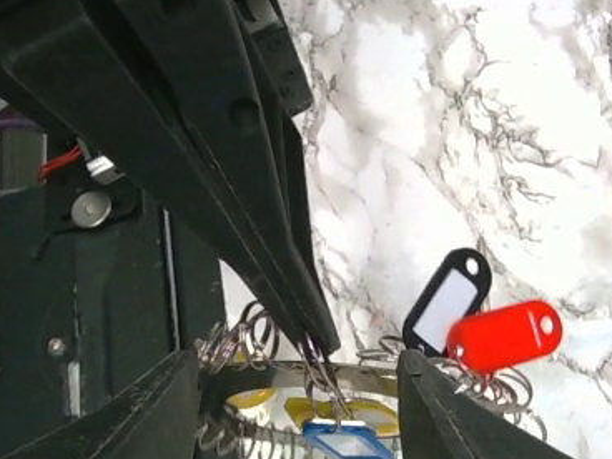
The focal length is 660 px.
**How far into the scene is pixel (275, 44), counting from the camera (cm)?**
19.3 cm.

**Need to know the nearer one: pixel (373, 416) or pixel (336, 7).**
Pixel (373, 416).

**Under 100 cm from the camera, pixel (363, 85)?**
Yes.

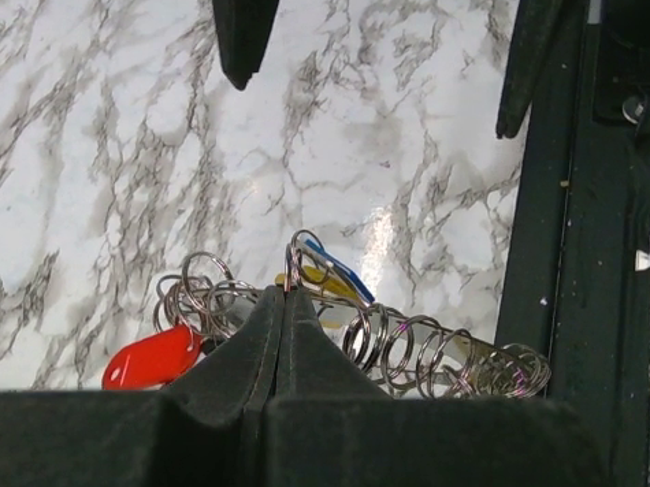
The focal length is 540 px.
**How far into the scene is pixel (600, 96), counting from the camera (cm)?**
44.8 cm.

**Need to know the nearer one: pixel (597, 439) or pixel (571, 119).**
Pixel (597, 439).

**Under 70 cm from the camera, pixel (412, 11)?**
Yes.

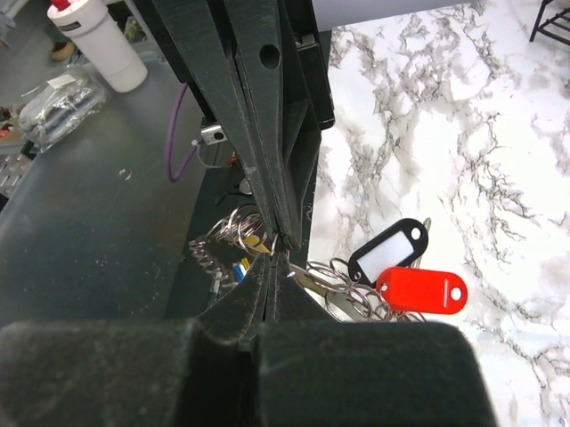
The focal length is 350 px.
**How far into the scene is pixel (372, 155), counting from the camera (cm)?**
44.3 cm.

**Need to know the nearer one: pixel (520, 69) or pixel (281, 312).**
Pixel (281, 312).

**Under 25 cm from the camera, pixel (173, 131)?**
No.

